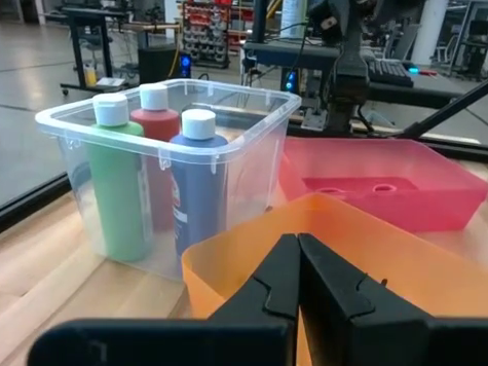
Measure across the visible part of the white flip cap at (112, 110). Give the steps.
Physical size: about 2.6 cm
Edges: (94, 110), (127, 110)
Size in pixels = 127 - 94 = 33 px
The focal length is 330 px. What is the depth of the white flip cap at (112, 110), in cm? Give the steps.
Depth = focal length * physical size / size in pixels = 330 * 2.6 / 33 = 26.0 cm
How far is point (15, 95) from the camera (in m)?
3.873
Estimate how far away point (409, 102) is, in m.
1.124
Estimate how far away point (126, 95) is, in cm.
37.4
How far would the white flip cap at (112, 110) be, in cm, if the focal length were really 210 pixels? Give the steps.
Depth = focal length * physical size / size in pixels = 210 * 2.6 / 33 = 16.5 cm
